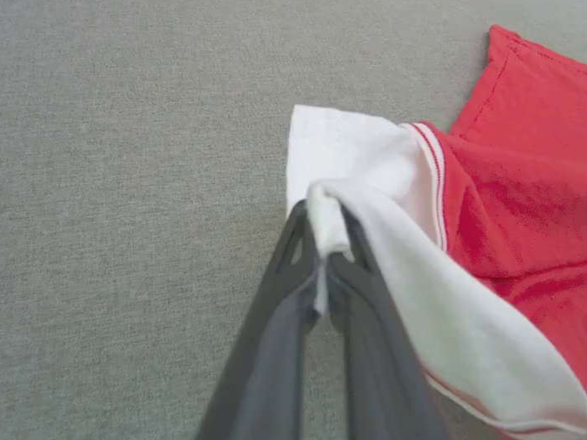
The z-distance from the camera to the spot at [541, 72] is 32.5cm.
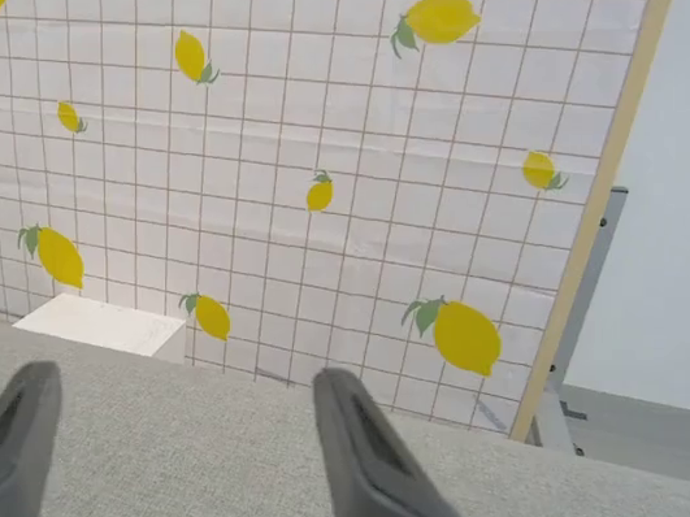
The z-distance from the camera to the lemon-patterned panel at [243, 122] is 82.7cm.
